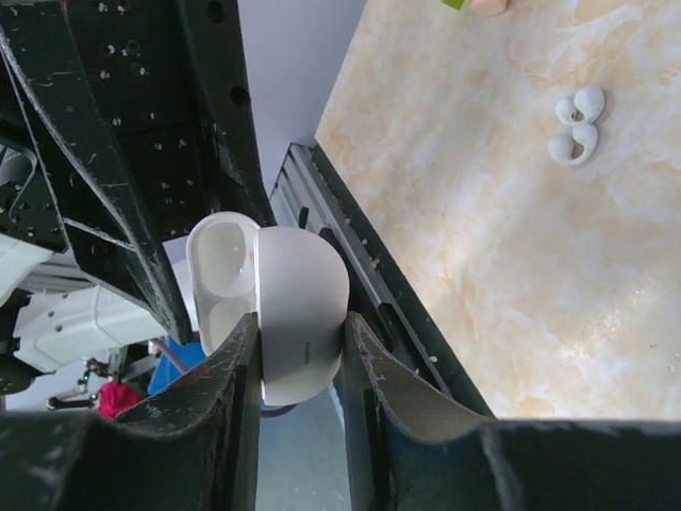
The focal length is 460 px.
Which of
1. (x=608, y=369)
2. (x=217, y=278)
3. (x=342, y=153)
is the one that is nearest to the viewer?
(x=217, y=278)

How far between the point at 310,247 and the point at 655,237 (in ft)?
0.68

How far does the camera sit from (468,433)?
0.130 feet

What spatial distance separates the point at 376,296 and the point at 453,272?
0.352ft

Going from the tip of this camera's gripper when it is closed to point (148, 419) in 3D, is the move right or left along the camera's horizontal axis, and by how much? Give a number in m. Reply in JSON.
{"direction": "left", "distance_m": 0.017}

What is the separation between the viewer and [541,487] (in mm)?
31

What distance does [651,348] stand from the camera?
238mm

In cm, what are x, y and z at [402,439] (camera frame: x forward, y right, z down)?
(5.5, 0.7, 2.2)

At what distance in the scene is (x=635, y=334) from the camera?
9.64 inches

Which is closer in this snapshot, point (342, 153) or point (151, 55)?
point (151, 55)

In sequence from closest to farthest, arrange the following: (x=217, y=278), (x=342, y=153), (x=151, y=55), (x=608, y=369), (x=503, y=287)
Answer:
(x=217, y=278), (x=151, y=55), (x=608, y=369), (x=503, y=287), (x=342, y=153)

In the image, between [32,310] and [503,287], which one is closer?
[503,287]

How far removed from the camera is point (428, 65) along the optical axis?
0.43m

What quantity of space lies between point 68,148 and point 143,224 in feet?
0.12

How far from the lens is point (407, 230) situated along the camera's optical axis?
430 mm

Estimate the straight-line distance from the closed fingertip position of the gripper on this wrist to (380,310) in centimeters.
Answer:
30.4

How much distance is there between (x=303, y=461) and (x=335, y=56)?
53.1cm

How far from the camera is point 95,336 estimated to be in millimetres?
422

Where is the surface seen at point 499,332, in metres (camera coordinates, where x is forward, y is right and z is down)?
(0.322, 0.109, 0.053)

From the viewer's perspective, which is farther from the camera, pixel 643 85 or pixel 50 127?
pixel 643 85

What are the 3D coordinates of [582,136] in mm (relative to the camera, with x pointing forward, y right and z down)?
(277, 142, -70)

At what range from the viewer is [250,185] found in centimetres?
16.6

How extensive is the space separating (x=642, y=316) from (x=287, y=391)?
0.20m

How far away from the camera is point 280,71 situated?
0.64m

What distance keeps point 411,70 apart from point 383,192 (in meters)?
0.12

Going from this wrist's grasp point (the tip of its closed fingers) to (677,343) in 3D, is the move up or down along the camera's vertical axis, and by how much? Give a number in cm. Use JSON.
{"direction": "down", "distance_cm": 2.1}

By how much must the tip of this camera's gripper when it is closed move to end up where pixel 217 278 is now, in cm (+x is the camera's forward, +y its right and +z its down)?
(-1.3, -2.6, -1.5)
